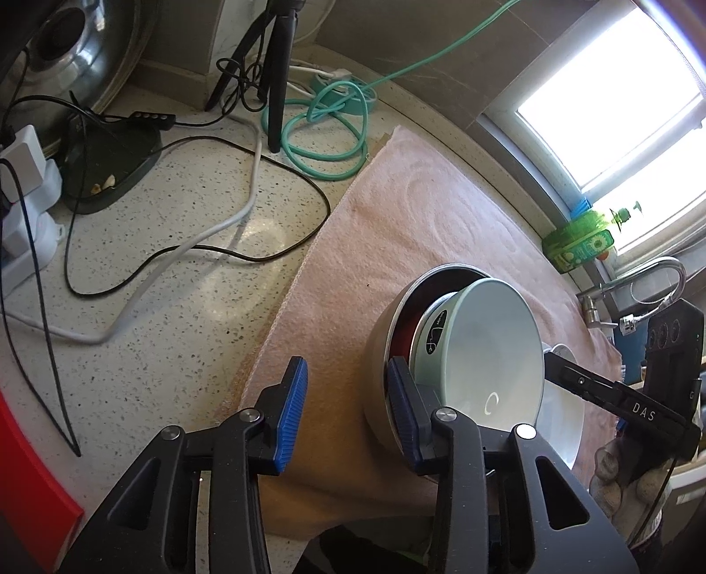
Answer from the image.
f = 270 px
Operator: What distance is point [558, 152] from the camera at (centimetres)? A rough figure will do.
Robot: roughly 47 centimetres
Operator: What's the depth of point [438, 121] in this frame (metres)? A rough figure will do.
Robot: roughly 0.43 metres
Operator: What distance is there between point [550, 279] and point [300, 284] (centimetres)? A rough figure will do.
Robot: roughly 46 centimetres
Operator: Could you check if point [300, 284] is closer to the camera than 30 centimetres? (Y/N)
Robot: Y
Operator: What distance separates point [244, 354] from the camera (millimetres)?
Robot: roughly 190 millimetres
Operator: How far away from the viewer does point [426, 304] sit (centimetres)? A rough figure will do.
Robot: roughly 15 centimetres
